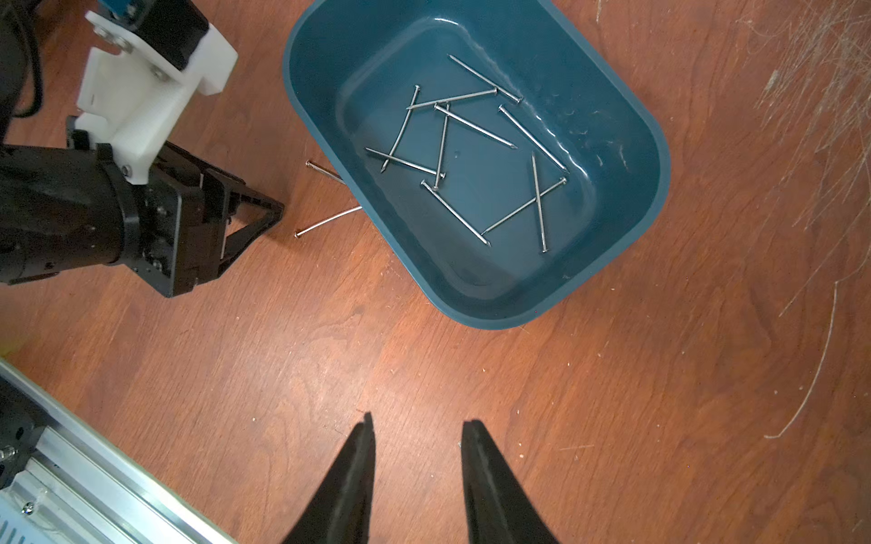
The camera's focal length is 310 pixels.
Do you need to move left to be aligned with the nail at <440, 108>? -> No
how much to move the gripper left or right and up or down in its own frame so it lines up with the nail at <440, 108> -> 13 millimetres to the right, 85 millimetres up
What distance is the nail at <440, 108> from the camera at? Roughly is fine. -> 252 millimetres
